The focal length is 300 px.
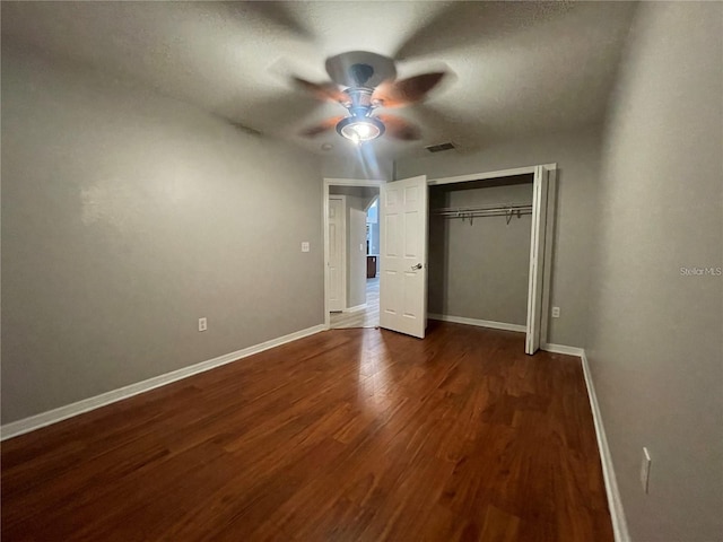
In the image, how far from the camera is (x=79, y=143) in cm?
208

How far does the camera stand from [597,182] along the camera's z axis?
9.98ft

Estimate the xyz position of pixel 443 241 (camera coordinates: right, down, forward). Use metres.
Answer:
(1.28, -0.47, 4.73)

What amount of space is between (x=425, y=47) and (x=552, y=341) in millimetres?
3179

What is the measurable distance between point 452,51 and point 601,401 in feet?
7.90

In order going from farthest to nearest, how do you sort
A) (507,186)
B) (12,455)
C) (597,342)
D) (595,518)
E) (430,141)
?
(507,186) → (430,141) → (597,342) → (12,455) → (595,518)

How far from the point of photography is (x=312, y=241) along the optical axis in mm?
3973

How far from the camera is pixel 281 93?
240cm

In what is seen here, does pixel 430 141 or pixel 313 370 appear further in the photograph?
pixel 430 141

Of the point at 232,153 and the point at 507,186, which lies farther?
the point at 507,186

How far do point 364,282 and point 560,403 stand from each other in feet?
12.7

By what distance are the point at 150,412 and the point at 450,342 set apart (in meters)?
3.01

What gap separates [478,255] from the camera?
4430 mm

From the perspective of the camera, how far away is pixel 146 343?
2467 millimetres

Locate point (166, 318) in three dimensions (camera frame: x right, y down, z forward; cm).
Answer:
(-166, 41, 258)

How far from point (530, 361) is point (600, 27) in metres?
2.72

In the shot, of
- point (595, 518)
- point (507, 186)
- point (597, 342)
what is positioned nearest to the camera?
point (595, 518)

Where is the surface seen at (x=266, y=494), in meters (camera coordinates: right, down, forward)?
(-0.46, 1.07, 1.46)

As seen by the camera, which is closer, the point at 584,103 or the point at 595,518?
the point at 595,518

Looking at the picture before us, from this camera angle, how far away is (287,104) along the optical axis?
2.59m

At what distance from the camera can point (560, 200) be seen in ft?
10.7

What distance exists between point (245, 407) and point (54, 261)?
160 centimetres

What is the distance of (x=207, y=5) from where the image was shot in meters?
1.54
